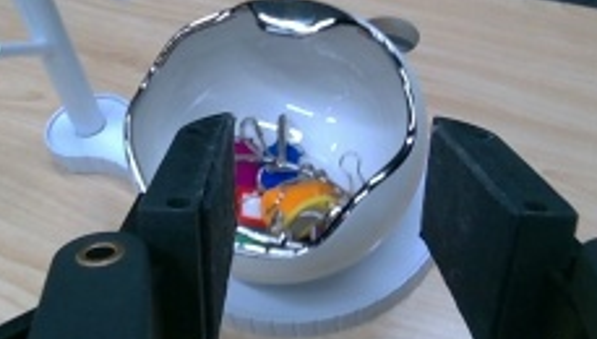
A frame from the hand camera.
What's the straight distance from the spot at (x=126, y=254) over to the bowl at (x=277, y=92)? I need it in cm. Return JSON.
Answer: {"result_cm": 24.9}
What's the camera's distance to the bowl at (x=277, y=92)? I need it in cm. Return JSON.
Answer: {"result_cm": 31.3}
Is the spot at (x=353, y=97) less than 60 centimetres away from where the picture was taken? Return JSON.
Answer: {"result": true}
